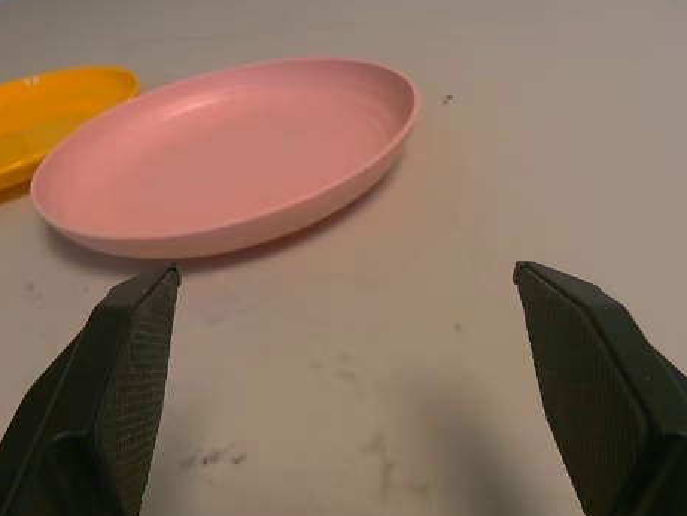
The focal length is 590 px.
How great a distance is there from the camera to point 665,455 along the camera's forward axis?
81mm

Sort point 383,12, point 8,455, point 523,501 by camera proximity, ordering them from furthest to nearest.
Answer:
point 383,12
point 523,501
point 8,455

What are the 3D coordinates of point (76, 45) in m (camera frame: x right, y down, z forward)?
(-0.273, -0.218, 0.577)

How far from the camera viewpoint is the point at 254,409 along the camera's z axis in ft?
0.597

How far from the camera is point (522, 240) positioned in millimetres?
224

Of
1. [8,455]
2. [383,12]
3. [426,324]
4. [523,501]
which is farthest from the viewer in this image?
[383,12]

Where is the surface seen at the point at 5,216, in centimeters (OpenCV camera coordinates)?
(-18.1, -2.2, 30.1)

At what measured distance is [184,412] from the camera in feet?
0.605

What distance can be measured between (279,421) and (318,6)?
18.42 inches

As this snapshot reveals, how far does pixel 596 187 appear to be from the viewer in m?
0.243

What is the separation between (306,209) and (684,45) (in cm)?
24.8

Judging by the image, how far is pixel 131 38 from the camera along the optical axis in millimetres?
566

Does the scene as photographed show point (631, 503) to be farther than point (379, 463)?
No

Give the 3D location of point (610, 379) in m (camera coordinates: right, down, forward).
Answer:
(0.040, 0.018, 0.091)

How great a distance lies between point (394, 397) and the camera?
177 millimetres

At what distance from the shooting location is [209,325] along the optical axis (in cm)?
21.4

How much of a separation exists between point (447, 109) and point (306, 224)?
12.7 centimetres

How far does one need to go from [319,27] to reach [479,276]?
1.157 feet

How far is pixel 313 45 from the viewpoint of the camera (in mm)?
461

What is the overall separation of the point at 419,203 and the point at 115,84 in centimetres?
27.5

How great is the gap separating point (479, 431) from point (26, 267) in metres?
0.211

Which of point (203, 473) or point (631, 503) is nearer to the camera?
point (631, 503)

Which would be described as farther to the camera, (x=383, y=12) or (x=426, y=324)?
(x=383, y=12)
